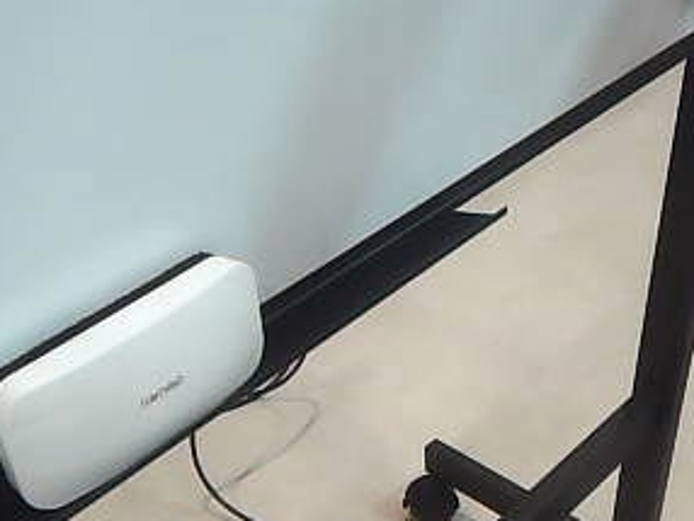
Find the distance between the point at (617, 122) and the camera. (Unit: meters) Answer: approximately 2.11 meters
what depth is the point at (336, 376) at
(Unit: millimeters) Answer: approximately 1545 millimeters
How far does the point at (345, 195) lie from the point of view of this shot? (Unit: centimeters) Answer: approximately 54 centimeters
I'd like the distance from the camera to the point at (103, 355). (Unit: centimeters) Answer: approximately 42 centimeters
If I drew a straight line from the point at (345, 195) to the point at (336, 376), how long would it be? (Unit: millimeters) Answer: approximately 1022 millimeters
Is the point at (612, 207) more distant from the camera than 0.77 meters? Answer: yes
